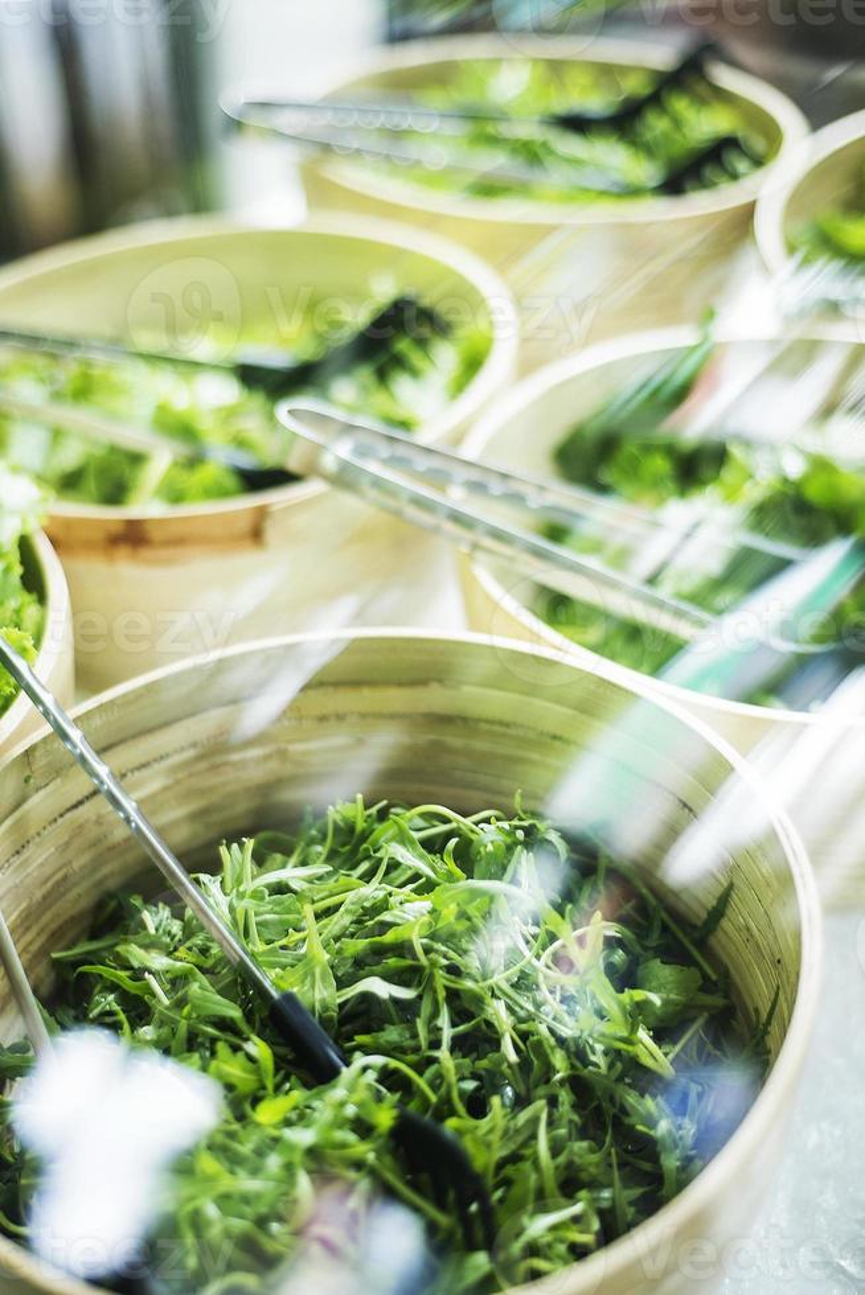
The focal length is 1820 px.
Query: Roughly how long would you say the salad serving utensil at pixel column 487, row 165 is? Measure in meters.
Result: 0.289 m.
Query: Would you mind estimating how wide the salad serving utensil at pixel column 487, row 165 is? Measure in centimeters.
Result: 3.9 cm.
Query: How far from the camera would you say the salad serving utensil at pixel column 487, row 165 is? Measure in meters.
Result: 0.985 m.
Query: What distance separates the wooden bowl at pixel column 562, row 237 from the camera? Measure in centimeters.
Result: 86.5 cm.
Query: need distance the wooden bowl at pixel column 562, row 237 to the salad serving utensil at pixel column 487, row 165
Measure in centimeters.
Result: 14.1 cm.
